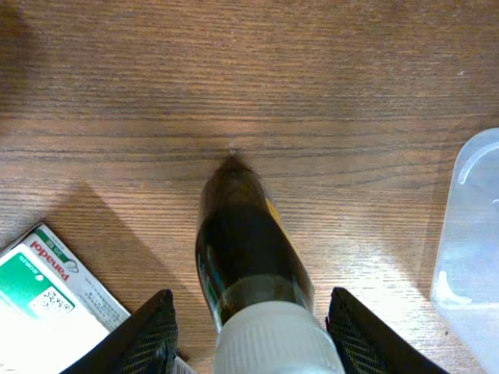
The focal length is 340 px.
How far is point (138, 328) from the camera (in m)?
0.070
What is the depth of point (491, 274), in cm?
20.3
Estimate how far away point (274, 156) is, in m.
0.167
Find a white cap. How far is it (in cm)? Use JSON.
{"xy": [273, 341], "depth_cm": 6.6}
